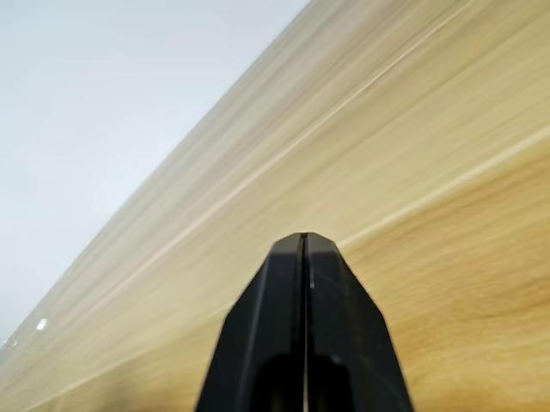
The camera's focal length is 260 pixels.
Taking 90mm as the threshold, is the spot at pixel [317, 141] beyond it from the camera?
yes
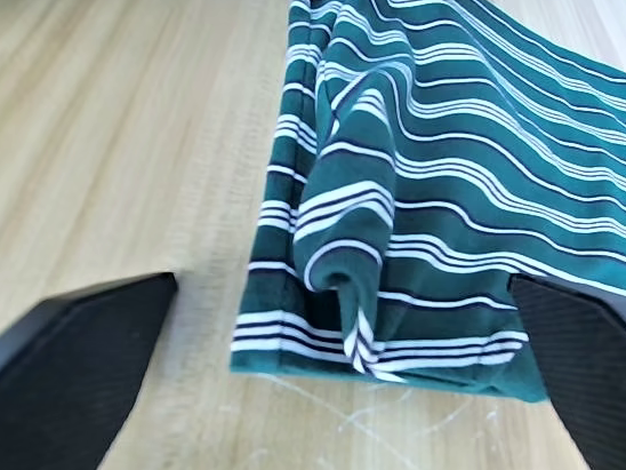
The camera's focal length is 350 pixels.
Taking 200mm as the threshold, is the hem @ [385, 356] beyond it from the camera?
no
